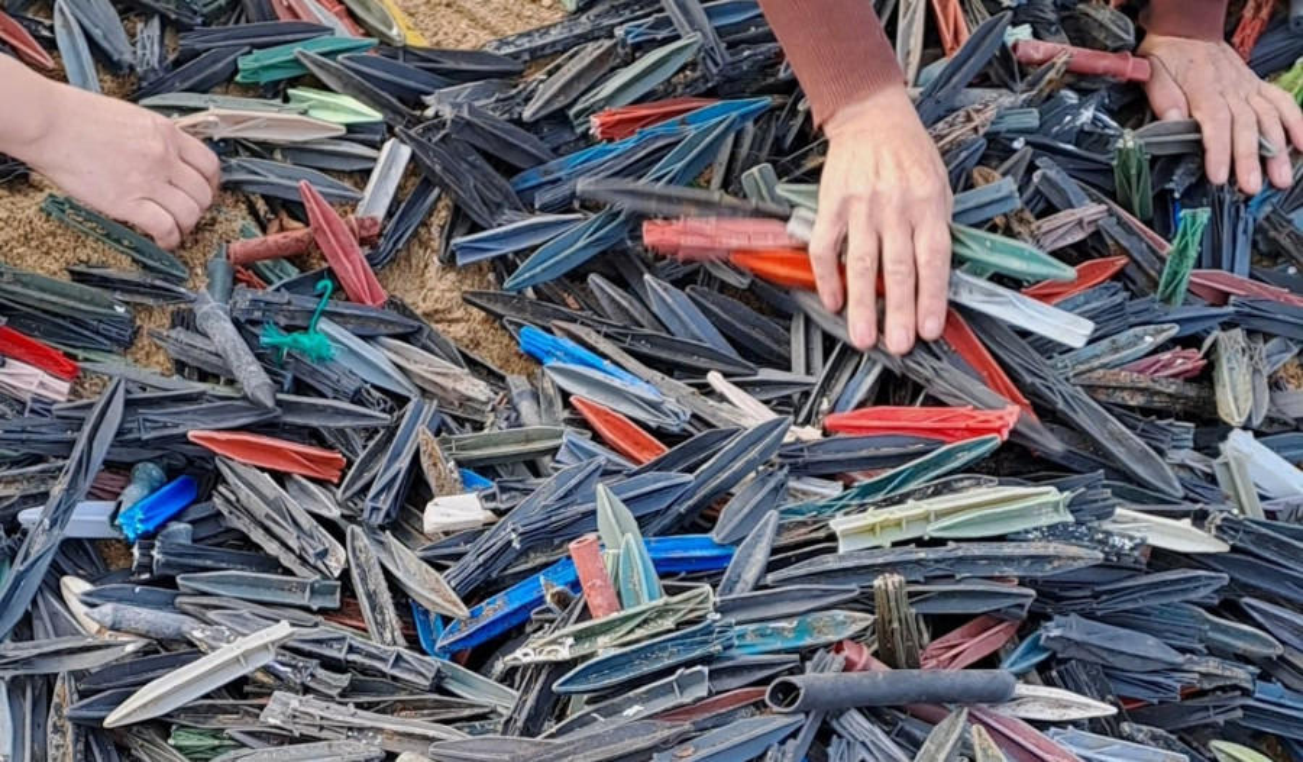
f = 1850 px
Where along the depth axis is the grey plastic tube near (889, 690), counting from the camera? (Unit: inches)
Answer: I'd say 44.2 in.
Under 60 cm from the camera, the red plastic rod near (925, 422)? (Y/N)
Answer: N
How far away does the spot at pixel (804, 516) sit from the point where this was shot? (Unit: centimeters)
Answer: About 121.3 cm from the camera.
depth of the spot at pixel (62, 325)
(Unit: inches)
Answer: Close to 51.6 in.
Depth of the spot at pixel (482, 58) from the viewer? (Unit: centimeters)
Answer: 144.8 cm, roughly.
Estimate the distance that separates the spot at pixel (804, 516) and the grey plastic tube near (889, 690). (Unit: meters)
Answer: I get 0.140 m.
